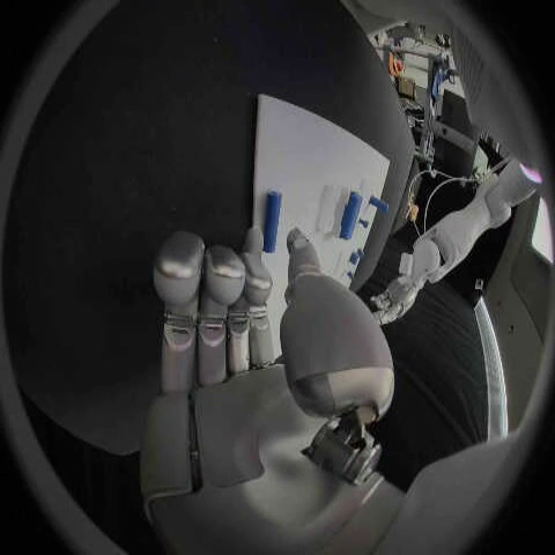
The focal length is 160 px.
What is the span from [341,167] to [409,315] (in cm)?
153.0

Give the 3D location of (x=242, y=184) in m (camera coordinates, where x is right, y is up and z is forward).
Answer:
(-0.028, 0.067, 0.130)

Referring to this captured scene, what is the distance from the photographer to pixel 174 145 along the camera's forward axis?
80mm

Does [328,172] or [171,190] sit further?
[328,172]

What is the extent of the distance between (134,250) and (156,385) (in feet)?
0.57

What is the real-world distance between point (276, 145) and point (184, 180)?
0.285 ft

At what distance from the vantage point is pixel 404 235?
209.1 centimetres

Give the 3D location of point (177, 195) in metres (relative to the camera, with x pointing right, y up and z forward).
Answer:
(-0.074, 0.050, 0.100)

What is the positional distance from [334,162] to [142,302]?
0.859 ft

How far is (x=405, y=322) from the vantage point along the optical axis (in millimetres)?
1041

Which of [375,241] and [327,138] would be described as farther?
[375,241]

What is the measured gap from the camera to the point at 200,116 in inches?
3.17

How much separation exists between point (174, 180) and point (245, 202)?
6.7 cm

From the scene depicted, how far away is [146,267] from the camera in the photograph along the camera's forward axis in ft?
0.35

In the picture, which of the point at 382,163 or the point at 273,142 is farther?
the point at 382,163

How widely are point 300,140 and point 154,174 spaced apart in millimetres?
138

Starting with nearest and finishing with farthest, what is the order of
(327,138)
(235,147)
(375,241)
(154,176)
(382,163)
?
(154,176)
(235,147)
(327,138)
(382,163)
(375,241)

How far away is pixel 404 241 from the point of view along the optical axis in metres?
2.12

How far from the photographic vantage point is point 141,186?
0.08 metres

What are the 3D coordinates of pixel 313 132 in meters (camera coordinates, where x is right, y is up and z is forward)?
(0.045, 0.130, 0.142)

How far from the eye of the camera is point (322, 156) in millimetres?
165

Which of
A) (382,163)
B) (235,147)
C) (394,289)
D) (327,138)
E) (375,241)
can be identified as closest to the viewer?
(235,147)

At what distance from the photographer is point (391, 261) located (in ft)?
5.36
